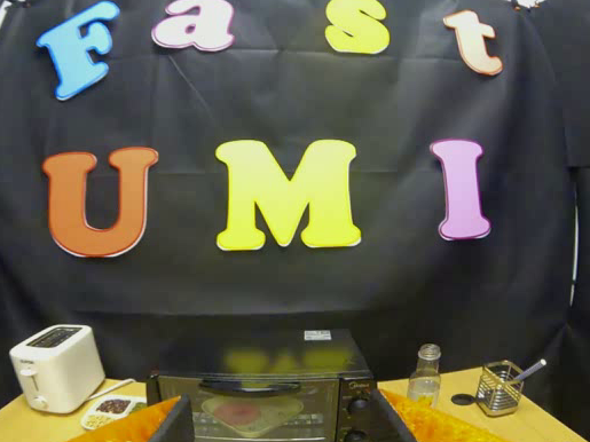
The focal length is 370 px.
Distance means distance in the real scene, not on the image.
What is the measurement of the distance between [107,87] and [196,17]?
0.321 m

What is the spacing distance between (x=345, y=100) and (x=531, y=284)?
2.426 ft

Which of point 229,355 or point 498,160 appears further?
point 498,160

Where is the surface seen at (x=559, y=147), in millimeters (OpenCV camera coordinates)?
(780, -263, 856)

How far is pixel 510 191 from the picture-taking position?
2.802ft

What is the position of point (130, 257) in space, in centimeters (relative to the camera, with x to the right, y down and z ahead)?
(-37.0, 8.8, 75.8)

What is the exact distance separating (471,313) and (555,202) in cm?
44.1

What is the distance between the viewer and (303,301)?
78.9 cm

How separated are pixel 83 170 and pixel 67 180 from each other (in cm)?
4.9

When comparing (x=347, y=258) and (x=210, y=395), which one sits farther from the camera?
(x=347, y=258)

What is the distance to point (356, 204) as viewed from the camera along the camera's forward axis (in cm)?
82.4

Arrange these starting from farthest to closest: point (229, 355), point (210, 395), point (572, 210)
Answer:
point (572, 210) > point (229, 355) > point (210, 395)

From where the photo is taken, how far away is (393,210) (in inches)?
32.64

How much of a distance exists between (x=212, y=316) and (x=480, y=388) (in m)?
0.589

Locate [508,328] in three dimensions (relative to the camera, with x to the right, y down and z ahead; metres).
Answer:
(0.583, 0.319, 0.834)

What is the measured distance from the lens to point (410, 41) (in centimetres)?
86.9

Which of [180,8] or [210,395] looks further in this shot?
[180,8]

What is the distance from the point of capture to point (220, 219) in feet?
2.604

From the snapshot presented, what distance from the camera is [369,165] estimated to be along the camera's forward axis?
84.5 cm

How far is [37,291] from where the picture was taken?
70.4 centimetres

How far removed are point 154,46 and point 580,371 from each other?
1522mm

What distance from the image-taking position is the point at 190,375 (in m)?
0.428

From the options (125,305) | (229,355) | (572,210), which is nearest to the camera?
(229,355)
